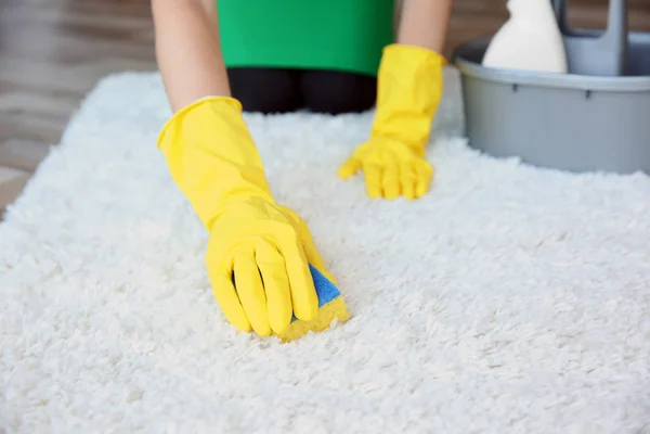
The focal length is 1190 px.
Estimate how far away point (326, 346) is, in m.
1.115
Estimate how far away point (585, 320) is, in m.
1.152
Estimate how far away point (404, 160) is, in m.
1.482
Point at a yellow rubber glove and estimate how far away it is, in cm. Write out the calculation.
Pixel: (241, 218)
Endpoints: (191, 105), (288, 324)
Size in pixels = sqrt((288 - 191)^2 + (324 - 105)^2) = 240 px
Actual size: about 24.0 cm
Distance from the camera = focal length * actual size / size in pixels = 1190 * 24.0 / 240 = 119.0 cm
